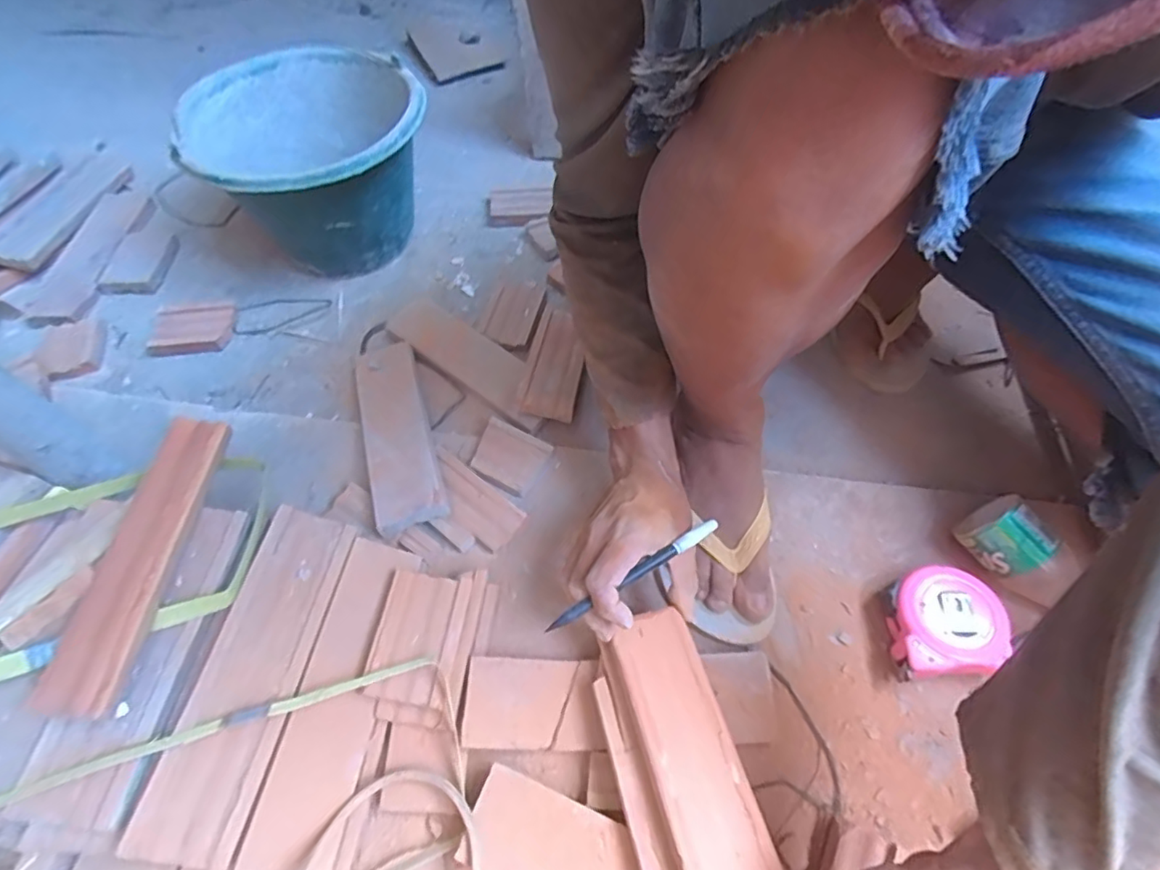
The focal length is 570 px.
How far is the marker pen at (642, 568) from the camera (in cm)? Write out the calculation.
Edge pixels: (545, 631), (717, 522)
Physical size across the view ≈ 15.1 cm
Size in the image = √((717 − 545)² + (631 − 522)²) = 204 px
Depth = focal length × physical size / size in the image = 570 × 15.1 / 204 = 42.2 cm
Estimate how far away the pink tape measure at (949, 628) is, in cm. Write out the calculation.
Edge pixels: (885, 621), (1010, 621)
Physical size across the view ≈ 10.4 cm
Size in the image = 1010 − 885 = 125 px
Depth = focal length × physical size / size in the image = 570 × 10.4 / 125 = 47.4 cm
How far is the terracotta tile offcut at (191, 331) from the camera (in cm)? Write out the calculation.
Edge pixels: (147, 340), (232, 332)
Physical size across the view ≈ 10.0 cm
Size in the image = √((232 − 147)² + (340 − 332)²) = 85 px
Depth = focal length × physical size / size in the image = 570 × 10.0 / 85 = 67.1 cm
